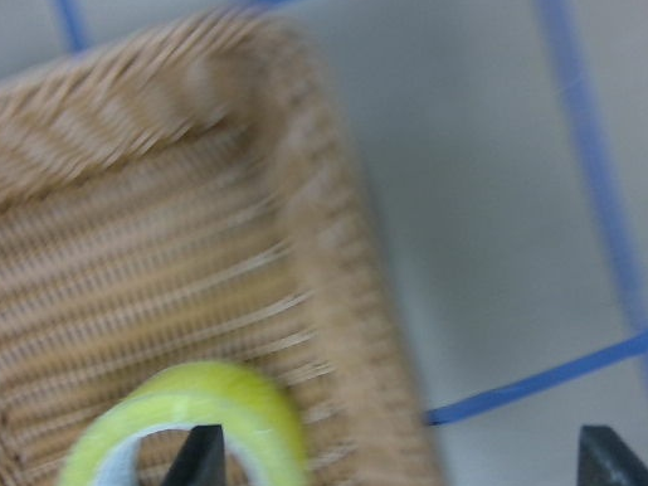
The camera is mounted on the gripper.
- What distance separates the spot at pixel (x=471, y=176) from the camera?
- Approximately 13.4 in.
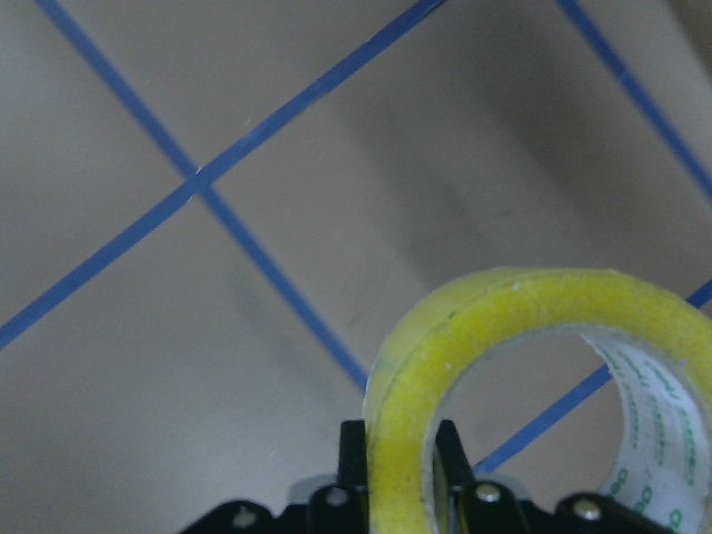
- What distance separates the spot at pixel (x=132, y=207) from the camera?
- Approximately 11.6 in.
